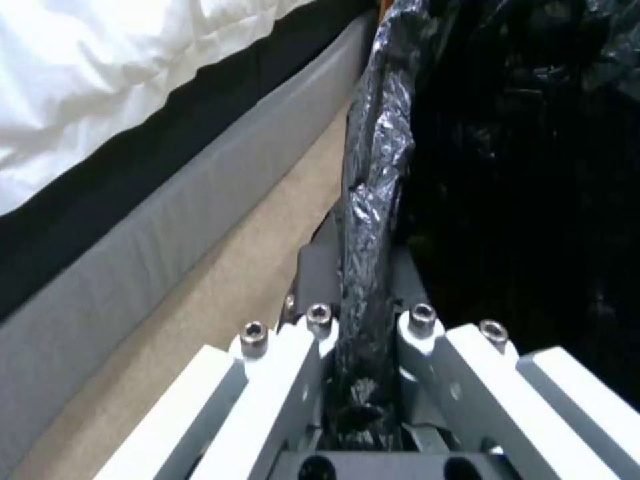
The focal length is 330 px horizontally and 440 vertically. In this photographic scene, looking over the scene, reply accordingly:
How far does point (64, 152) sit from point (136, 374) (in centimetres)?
30.6

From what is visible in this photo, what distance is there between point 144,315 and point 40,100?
13.50 inches

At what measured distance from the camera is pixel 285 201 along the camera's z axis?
2.879 feet

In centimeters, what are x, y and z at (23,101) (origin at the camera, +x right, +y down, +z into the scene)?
(-29.3, -10.1, 31.8)

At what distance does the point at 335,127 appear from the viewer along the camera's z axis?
1.155 meters

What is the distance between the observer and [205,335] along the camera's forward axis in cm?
61.1

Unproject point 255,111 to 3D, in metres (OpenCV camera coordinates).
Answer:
(-0.153, -0.227, 0.776)

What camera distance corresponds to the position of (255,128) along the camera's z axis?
765mm

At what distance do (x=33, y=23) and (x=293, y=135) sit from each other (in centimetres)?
65.9

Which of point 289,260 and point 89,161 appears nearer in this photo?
point 89,161

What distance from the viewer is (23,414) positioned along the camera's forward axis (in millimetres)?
428

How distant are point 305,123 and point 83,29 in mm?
674

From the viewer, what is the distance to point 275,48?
2.605 feet

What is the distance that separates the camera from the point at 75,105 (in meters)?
0.363

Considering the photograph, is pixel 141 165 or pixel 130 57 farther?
pixel 141 165

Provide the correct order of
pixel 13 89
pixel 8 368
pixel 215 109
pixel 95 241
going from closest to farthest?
1. pixel 13 89
2. pixel 8 368
3. pixel 95 241
4. pixel 215 109

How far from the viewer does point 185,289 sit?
66.8 centimetres

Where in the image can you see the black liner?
(370, 201)
